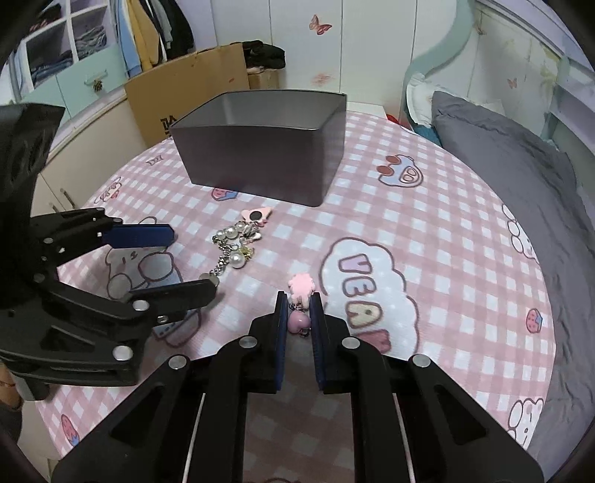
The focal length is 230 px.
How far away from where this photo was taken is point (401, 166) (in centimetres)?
21.2

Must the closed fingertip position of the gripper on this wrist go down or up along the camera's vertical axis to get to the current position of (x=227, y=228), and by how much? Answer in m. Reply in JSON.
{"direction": "up", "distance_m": 0.047}

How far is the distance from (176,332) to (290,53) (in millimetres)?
1415

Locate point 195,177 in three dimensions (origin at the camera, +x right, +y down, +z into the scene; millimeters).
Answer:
(-101, -64, 208)

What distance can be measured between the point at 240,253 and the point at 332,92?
16.8cm

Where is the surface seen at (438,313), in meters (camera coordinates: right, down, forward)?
(0.089, 0.045, 0.120)

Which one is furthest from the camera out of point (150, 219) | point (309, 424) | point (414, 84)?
point (414, 84)

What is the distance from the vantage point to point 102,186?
245mm

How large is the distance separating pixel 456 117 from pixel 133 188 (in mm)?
1177

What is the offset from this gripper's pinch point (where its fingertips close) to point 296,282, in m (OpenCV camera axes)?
(-0.001, -0.013, 0.005)

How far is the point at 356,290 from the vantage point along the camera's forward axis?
0.446 feet

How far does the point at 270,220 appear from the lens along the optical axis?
17.5cm

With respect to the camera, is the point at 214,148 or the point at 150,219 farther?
the point at 150,219

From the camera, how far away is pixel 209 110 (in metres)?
0.19

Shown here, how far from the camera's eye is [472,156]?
588 millimetres

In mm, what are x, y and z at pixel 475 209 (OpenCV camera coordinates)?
(175, -32, 173)

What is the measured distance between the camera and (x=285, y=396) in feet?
0.33

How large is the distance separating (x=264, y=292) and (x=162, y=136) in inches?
38.70

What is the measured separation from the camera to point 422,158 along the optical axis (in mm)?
224

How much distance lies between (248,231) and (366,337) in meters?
0.11

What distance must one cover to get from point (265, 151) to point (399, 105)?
136.1cm

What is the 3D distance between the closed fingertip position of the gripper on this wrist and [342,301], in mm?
26

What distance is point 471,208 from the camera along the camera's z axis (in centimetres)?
17.4

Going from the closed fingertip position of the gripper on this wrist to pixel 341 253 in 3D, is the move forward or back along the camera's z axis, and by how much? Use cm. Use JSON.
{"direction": "forward", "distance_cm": 2.4}

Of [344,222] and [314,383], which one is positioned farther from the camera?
[344,222]

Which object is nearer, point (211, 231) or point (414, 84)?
point (211, 231)

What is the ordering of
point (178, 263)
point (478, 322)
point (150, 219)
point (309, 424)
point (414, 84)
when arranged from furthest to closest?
1. point (414, 84)
2. point (150, 219)
3. point (178, 263)
4. point (478, 322)
5. point (309, 424)
